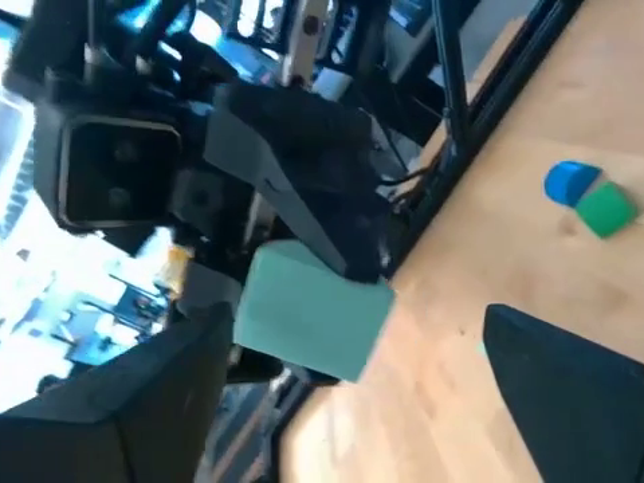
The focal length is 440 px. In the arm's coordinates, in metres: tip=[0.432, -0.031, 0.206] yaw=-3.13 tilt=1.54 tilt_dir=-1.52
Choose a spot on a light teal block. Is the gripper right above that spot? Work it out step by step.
Light teal block: at (313, 314)
Where the gripper would land: (366, 321)
Error right in the image ≈ -0.007 m
Error up in the image ≈ 0.003 m
Image right, in the arm's axes = (cos(yaw), sin(yaw)) = (cos(-3.13), sin(-3.13)) = (-1.000, -0.012)
Image up, in the arm's axes = (-sin(yaw), cos(yaw)) = (0.012, -1.000)
Move = error right × image right + error up × image up = -0.007 × (-1.000, -0.012) + 0.003 × (0.012, -1.000) = (0.007, -0.003) m
New position = tip + move = (0.432, -0.031) + (0.007, -0.003) = (0.439, -0.034) m
Distance to move = √(0.007² + (-0.003)²) = 0.008 m
Lined up (within 0.02 m)? 0.008 < 0.02, so yes
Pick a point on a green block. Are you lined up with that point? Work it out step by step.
Green block: at (605, 208)
Where the gripper would land: (366, 321)
Error right in the image ≈ 0.069 m
Error up in the image ≈ 0.203 m
Image right, in the arm's axes = (cos(yaw), sin(yaw)) = (cos(-3.13), sin(-3.13)) = (-1.000, -0.012)
Image up, in the arm's axes = (-sin(yaw), cos(yaw)) = (0.012, -1.000)
Move = error right × image right + error up × image up = 0.069 × (-1.000, -0.012) + 0.203 × (0.012, -1.000) = (-0.067, -0.204) m
New position = tip + move = (0.432, -0.031) + (-0.067, -0.204) = (0.365, -0.235) m
Distance to move = √((-0.067)² + (-0.204)²) = 0.215 m
Lined up (within 0.02 m)? 0.215 ≥ 0.02, so no
